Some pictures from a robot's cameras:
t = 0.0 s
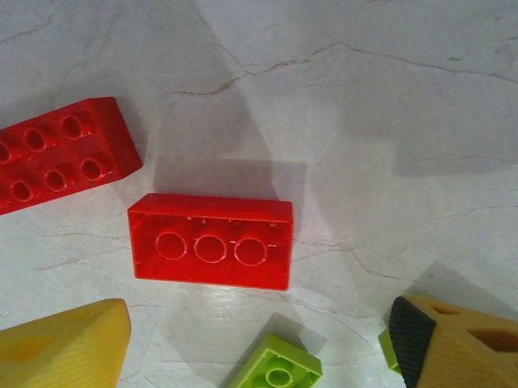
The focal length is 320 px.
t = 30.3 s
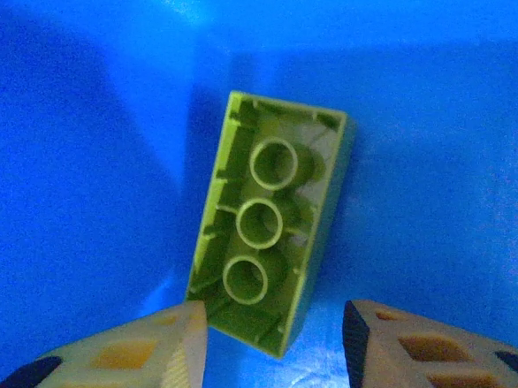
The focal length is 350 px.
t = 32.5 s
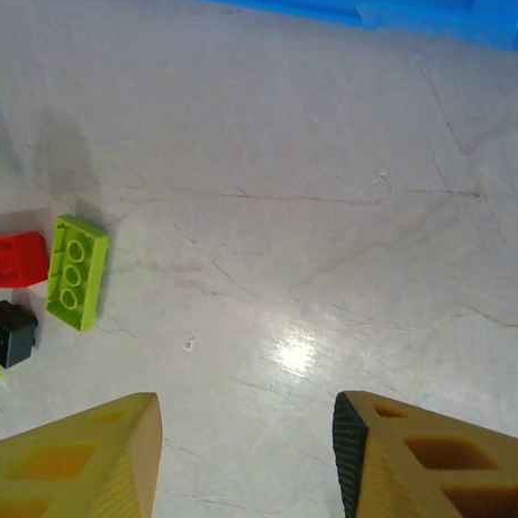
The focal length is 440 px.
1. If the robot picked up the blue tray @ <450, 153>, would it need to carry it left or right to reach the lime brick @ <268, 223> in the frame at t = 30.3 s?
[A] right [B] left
B
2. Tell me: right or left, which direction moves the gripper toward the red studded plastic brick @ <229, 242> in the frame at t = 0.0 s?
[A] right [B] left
B
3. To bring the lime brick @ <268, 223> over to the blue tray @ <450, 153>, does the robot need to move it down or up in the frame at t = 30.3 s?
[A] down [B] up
B
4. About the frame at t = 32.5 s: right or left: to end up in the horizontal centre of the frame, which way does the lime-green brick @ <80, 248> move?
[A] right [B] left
A
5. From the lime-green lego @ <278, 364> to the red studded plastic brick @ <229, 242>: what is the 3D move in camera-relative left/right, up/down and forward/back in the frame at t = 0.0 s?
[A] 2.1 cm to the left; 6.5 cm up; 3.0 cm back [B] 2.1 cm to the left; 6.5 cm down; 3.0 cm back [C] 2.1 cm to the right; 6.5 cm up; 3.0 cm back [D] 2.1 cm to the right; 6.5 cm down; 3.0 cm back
A
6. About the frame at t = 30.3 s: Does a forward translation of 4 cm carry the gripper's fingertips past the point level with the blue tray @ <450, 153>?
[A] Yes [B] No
A
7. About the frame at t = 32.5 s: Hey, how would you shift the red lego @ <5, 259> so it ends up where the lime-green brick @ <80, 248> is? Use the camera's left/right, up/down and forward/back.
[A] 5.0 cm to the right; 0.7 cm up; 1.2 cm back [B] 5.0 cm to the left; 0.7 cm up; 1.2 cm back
A
